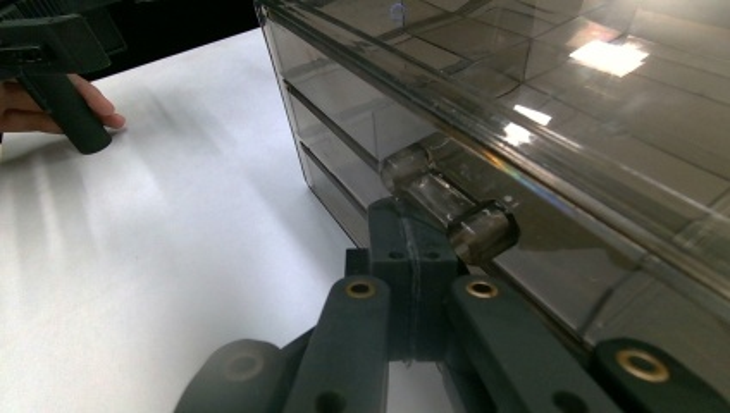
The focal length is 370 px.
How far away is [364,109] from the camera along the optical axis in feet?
0.31

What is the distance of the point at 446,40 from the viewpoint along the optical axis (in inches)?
7.64

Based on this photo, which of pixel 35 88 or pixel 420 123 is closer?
pixel 420 123

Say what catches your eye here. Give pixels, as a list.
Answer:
- clear cylindrical drawer knob [445,203]

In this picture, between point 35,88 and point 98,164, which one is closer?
point 35,88

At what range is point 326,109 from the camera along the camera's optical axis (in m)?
0.13

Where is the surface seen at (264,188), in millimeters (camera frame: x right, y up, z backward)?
(-60, 12, -226)

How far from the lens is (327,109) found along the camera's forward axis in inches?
4.85

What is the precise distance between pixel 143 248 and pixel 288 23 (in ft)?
0.51

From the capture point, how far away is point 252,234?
0.20 meters

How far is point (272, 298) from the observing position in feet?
0.57

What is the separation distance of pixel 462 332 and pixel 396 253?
0.02 meters

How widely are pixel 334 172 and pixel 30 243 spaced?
0.19 meters

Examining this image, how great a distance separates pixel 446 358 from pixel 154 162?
9.95 inches

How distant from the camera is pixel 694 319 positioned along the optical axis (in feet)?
0.16

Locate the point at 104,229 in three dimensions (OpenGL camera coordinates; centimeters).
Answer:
(-15.2, -1.3, -21.7)

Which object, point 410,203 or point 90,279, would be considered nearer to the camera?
point 410,203

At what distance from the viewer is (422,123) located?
74 millimetres
